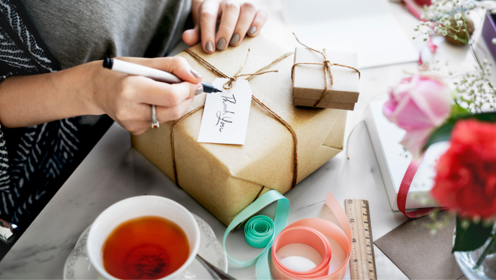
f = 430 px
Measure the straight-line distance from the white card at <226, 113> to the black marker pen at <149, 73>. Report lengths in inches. About 3.8 inches apart.
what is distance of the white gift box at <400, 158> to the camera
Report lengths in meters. About 0.536 meters from the camera.
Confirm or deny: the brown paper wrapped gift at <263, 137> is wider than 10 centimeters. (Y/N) Y
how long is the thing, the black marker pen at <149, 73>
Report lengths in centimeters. Somewhere around 12.3 centimeters.
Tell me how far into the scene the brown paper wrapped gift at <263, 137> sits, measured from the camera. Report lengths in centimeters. The brown paper wrapped gift at <263, 137> sits about 46.8 centimeters away.
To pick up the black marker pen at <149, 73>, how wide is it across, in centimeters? Maybe 1.0 centimeters.
